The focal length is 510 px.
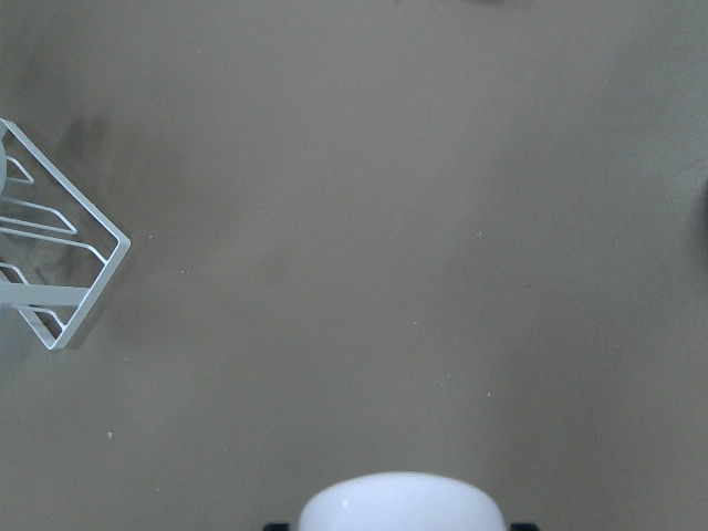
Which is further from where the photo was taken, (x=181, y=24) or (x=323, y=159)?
(x=181, y=24)

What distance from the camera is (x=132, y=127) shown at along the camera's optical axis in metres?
0.493

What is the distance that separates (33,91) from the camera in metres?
0.547

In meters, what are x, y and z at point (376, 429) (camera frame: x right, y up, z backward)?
(0.016, -0.123, -0.380)

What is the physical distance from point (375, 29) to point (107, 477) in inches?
17.98

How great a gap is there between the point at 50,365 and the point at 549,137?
0.497 m

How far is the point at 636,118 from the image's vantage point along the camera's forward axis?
0.336m

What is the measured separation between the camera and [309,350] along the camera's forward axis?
40.6cm

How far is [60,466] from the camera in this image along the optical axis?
1.599 ft

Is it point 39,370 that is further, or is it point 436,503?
point 39,370

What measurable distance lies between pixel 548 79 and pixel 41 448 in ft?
1.830

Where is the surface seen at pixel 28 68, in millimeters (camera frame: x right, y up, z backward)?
(-356, 213, -554)

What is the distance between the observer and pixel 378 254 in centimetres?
39.2

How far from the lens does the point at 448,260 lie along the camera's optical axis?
37.2 cm

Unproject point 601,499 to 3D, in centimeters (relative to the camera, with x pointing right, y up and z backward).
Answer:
(15.6, -15.0, -32.4)

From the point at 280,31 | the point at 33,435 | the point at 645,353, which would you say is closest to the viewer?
the point at 645,353

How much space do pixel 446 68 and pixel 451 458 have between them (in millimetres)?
286

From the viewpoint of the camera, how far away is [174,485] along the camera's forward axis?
1.442ft

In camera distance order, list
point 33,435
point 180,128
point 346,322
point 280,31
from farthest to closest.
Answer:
point 33,435 > point 180,128 > point 280,31 > point 346,322

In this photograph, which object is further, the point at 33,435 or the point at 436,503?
the point at 33,435

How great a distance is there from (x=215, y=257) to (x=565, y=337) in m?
0.288

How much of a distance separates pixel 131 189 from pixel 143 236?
0.049 m

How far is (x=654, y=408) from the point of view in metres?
0.318
